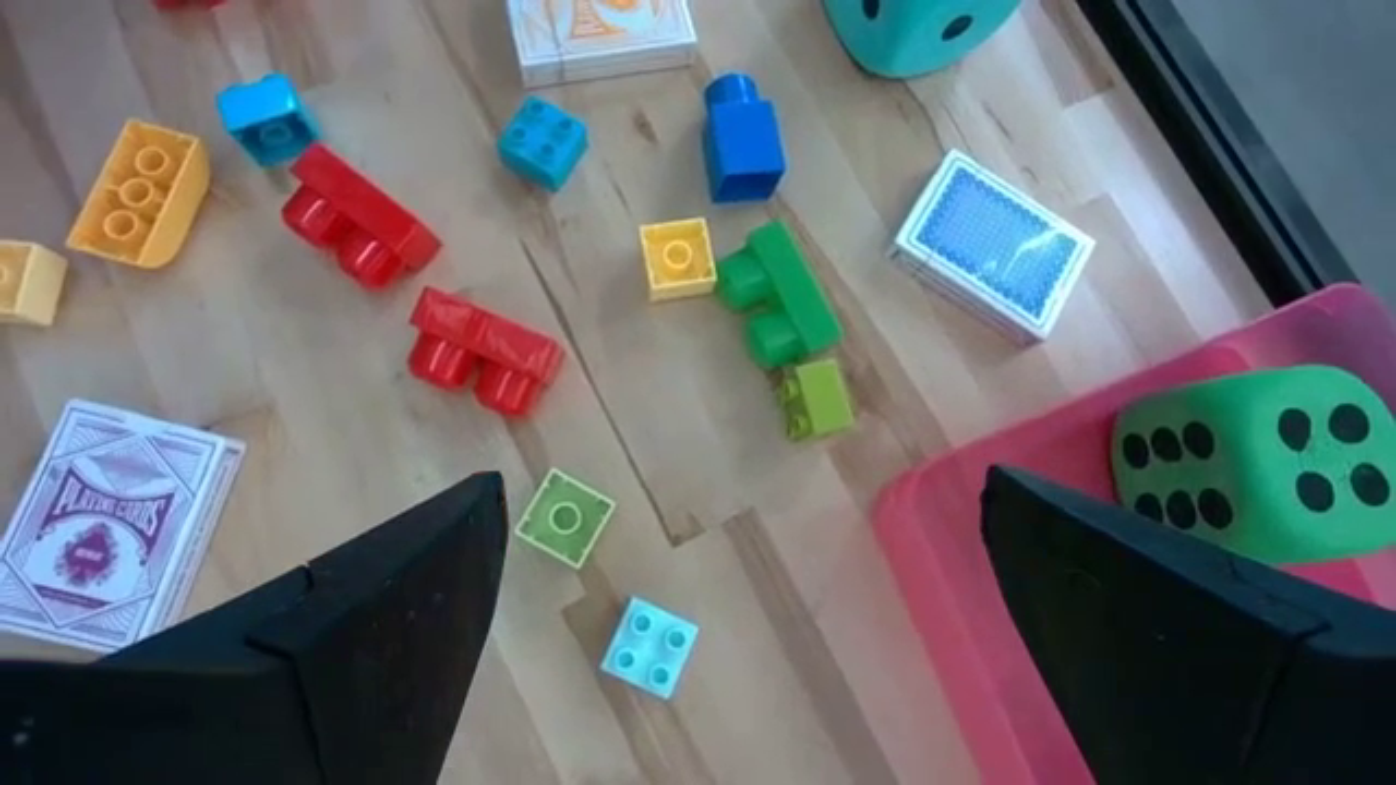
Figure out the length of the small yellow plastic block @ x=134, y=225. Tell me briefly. 6.3 centimetres or so.
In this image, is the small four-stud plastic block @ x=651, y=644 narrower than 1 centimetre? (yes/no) no
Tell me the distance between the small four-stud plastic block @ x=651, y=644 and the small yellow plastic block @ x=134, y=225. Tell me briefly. Straight line: 29.4 centimetres.
